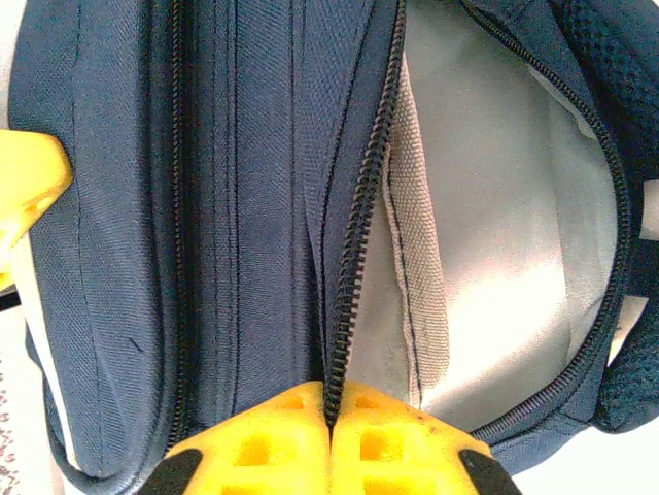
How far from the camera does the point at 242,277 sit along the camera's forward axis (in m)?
0.112

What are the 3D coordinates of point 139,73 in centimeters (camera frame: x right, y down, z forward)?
(-4.8, -4.5, 10.1)

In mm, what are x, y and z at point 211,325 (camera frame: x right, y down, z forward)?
(-34, 21, 116)

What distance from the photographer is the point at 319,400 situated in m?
0.081

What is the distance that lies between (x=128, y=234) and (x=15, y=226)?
40mm

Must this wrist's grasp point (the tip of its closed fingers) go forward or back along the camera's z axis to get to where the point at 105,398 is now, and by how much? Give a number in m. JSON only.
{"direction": "forward", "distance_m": 0.029}

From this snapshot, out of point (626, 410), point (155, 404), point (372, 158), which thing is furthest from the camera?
point (626, 410)

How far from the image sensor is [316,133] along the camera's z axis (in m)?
0.093

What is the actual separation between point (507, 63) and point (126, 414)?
0.168 metres

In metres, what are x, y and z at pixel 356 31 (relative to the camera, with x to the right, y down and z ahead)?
(0.006, -0.047, 0.086)

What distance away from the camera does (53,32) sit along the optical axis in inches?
4.66

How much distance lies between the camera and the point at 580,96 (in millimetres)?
127

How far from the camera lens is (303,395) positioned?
0.084 meters

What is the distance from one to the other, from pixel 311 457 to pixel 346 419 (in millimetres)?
13

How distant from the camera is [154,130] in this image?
0.342ft

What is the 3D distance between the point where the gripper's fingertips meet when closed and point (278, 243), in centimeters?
4.2

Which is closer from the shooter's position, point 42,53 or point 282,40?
point 282,40

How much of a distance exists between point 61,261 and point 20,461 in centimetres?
68.0

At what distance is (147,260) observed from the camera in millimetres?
106

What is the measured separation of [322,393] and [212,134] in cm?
7.2

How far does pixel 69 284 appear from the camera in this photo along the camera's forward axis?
0.122m

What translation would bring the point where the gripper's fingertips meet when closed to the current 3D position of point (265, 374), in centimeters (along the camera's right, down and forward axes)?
(-1.8, -0.2, 1.8)

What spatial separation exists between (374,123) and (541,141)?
90 mm

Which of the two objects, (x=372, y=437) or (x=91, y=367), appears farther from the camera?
(x=91, y=367)

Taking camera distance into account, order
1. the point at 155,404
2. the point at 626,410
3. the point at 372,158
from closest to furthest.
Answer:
the point at 372,158
the point at 155,404
the point at 626,410

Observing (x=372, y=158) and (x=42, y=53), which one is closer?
(x=372, y=158)

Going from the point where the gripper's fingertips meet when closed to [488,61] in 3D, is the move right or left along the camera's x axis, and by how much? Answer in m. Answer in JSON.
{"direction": "right", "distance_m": 0.055}
